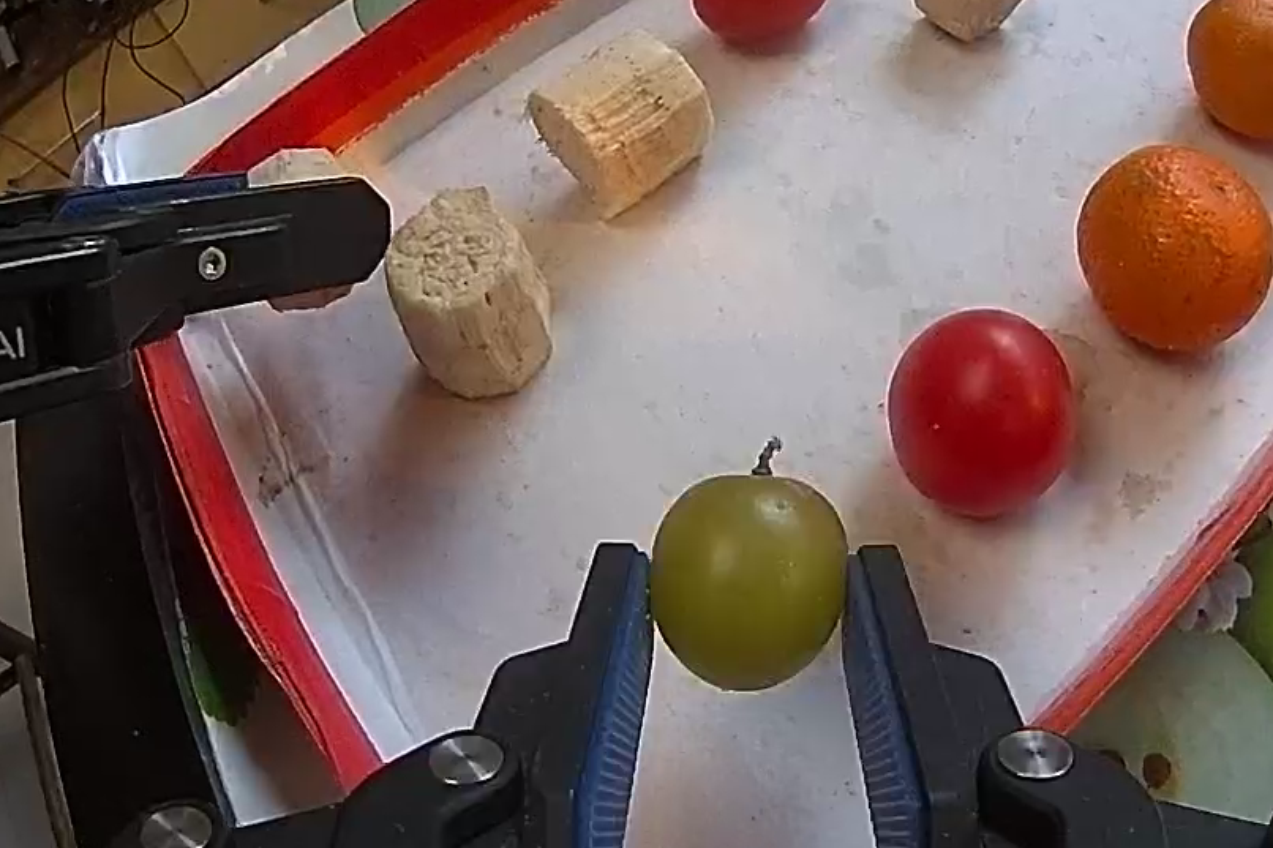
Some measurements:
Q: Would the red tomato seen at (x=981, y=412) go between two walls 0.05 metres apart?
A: yes
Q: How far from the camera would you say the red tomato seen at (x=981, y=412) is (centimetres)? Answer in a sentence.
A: From where the picture was taken, the red tomato seen at (x=981, y=412) is about 13.7 centimetres away.
